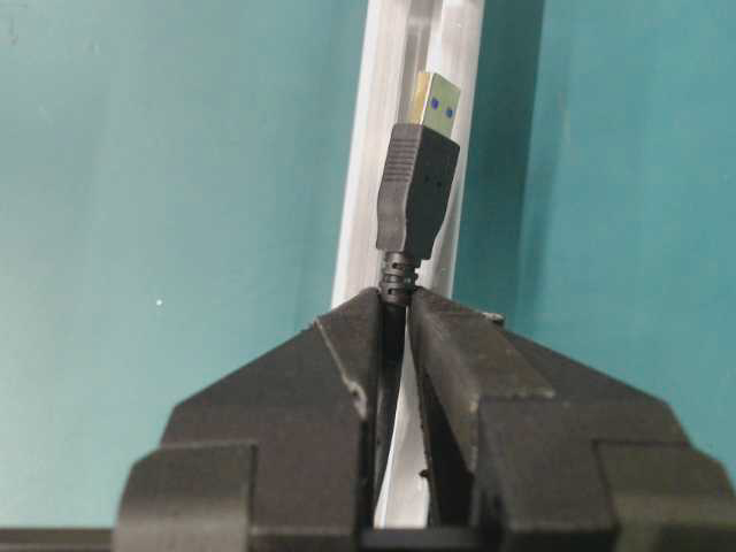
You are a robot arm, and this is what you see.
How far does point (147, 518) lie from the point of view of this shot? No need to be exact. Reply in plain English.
Point (147, 518) lies at roughly 7 cm from the camera.

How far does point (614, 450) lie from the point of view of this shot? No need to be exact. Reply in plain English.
Point (614, 450) lies at roughly 7 cm from the camera.

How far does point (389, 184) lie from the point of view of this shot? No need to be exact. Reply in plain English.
Point (389, 184) lies at roughly 15 cm from the camera.

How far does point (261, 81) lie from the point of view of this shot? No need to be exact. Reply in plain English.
Point (261, 81) lies at roughly 21 cm from the camera.

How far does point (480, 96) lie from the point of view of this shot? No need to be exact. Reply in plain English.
Point (480, 96) lies at roughly 21 cm from the camera.

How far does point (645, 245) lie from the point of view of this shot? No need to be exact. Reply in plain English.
Point (645, 245) lies at roughly 21 cm from the camera.

